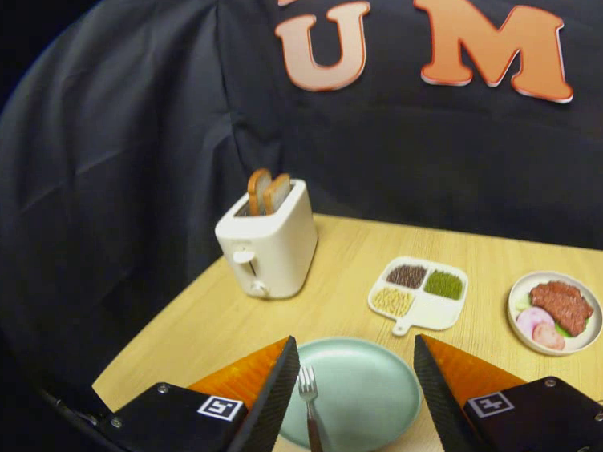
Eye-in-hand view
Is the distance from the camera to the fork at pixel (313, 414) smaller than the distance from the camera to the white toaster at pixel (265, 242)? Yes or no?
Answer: Yes.
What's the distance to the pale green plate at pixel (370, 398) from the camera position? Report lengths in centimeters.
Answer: Around 27 cm.
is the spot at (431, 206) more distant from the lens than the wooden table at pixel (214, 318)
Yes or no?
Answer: Yes.
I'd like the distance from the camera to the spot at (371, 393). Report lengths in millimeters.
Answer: Around 276 mm.
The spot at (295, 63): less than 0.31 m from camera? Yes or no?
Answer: No.
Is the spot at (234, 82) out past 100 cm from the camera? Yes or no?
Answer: No.
